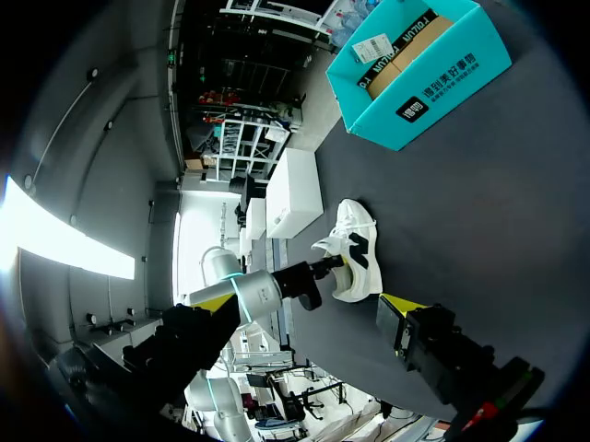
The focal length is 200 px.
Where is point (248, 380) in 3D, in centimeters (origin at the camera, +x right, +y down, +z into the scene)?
(-75.2, 191.5, 174.9)

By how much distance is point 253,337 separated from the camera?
3742mm

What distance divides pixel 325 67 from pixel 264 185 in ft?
9.594

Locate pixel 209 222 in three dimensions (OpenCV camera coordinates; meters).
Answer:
(-2.652, -0.113, 4.699)

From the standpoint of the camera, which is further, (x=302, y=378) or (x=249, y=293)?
(x=302, y=378)

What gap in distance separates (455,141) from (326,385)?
291.4cm

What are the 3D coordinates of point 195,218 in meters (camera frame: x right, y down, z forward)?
(-3.036, -0.213, 4.569)

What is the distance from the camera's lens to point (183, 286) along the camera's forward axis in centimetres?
397.8

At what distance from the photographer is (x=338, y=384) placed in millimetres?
1572

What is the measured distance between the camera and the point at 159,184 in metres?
4.174

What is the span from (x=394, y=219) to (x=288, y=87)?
5367 mm

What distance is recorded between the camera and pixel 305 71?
125.45 inches

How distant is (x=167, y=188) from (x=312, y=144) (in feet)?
14.069

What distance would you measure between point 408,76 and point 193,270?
17.135 feet

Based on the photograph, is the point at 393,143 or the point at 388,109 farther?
the point at 393,143

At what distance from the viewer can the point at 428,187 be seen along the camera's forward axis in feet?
1.146

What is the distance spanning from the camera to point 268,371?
74.19 inches

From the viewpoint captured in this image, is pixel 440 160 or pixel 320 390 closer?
pixel 440 160

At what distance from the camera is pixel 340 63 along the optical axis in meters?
0.409

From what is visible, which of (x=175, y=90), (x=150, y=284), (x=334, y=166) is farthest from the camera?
(x=150, y=284)

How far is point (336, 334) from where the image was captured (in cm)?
63.1

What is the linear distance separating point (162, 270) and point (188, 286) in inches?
32.38

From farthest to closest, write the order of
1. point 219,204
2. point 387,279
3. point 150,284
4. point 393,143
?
point 219,204
point 150,284
point 387,279
point 393,143
